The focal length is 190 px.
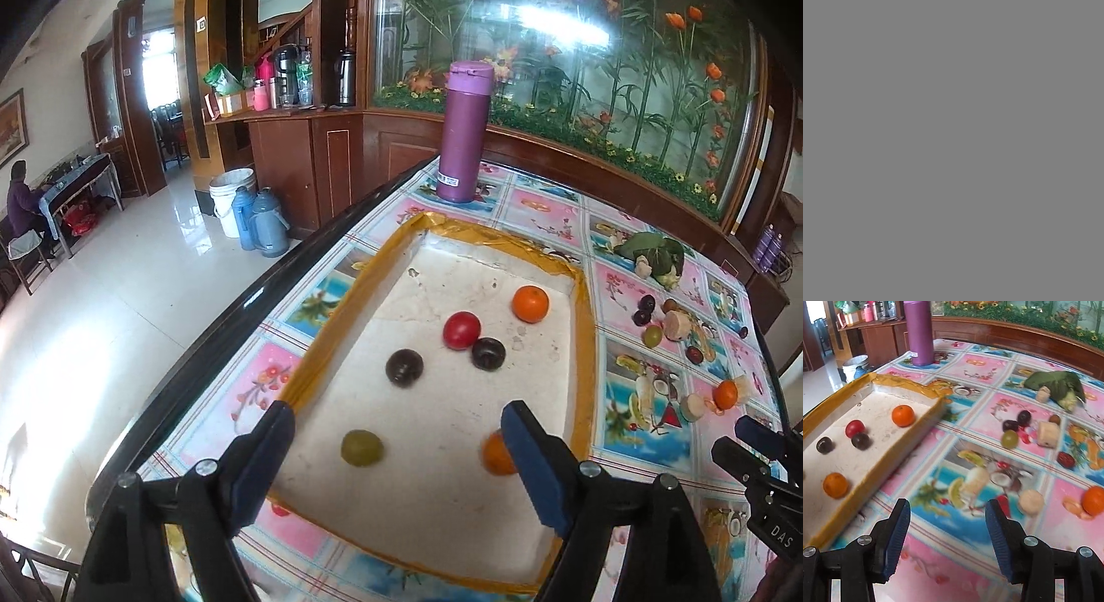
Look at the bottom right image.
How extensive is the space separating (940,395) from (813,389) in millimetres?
2835

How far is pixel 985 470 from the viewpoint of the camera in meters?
0.24

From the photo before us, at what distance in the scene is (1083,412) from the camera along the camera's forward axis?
1.067 ft

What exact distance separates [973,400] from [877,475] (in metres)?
0.22

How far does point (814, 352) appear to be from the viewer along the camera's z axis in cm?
257.9

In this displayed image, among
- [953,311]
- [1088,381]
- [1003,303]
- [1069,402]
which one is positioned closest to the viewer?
[1069,402]

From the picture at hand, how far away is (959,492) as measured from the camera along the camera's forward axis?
0.719 ft

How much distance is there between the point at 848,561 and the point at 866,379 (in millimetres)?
360

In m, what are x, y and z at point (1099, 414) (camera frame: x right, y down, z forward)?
(0.311, -0.078, 0.321)

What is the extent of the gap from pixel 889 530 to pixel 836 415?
1.020 feet

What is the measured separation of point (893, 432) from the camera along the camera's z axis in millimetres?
288

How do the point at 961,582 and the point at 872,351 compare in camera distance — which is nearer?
the point at 961,582

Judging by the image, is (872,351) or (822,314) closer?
(872,351)

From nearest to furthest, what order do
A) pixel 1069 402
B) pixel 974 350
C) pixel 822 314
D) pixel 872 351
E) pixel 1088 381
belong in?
pixel 1069 402, pixel 1088 381, pixel 974 350, pixel 872 351, pixel 822 314

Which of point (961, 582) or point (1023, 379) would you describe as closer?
point (961, 582)

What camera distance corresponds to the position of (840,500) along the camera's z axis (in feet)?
0.68

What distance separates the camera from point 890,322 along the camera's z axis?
120.9 centimetres

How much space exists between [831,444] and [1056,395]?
16.09 inches

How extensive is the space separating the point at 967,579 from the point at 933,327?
150.0cm

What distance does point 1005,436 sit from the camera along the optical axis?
25.4 centimetres

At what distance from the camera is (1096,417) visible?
31.6cm

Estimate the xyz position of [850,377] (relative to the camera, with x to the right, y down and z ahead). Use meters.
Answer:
(-1.010, -0.738, 1.632)

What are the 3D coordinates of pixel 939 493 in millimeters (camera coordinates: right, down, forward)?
(-16, 48, 218)
